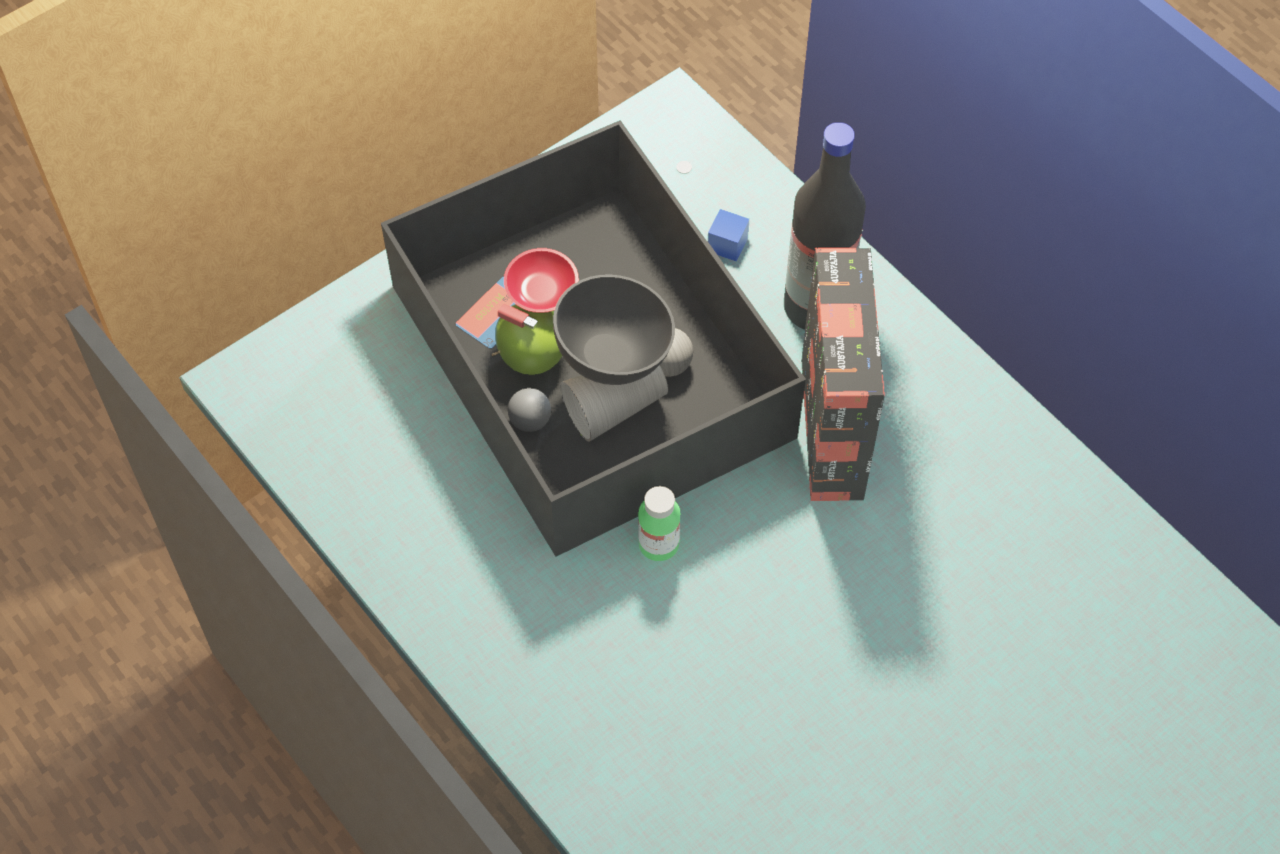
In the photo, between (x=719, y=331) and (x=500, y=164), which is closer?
(x=719, y=331)

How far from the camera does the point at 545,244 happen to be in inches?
90.71

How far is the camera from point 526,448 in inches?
85.10

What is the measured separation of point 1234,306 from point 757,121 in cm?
117.3

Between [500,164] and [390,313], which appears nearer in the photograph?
[390,313]

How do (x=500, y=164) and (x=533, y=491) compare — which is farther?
(x=500, y=164)

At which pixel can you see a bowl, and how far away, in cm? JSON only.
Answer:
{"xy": [539, 279], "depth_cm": 217.9}

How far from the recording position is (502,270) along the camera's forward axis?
7.496ft

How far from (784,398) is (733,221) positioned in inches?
11.44

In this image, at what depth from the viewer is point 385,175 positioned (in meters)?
2.525

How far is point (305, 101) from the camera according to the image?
232.0 cm

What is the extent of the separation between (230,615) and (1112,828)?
102.6 centimetres

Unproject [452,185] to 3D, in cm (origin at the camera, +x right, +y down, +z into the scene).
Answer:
(-24.9, -32.1, 263.9)

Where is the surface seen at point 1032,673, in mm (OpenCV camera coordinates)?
(401, 252, 2027)

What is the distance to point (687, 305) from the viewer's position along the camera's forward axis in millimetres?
2260

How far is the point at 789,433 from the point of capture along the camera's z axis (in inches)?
84.69

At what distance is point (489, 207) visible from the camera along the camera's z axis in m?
2.245

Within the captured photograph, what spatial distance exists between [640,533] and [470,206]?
435mm
